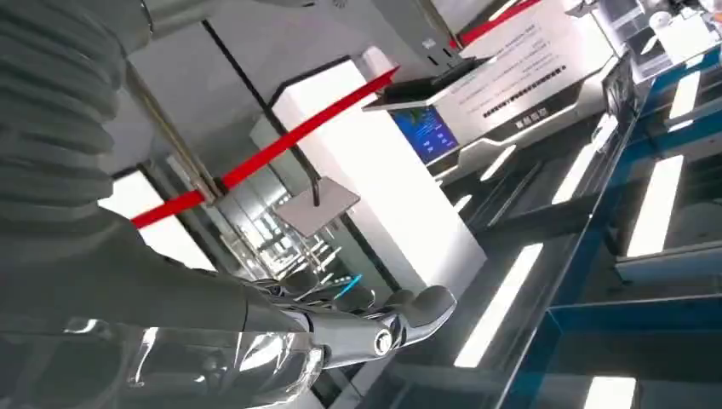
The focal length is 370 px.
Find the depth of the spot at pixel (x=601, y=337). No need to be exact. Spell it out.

Two hundred eleven centimetres.

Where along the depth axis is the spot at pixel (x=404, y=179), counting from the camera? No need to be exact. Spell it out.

Three hundred seventy-seven centimetres.

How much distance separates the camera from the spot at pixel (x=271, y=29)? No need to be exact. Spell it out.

Two hundred forty-four centimetres.

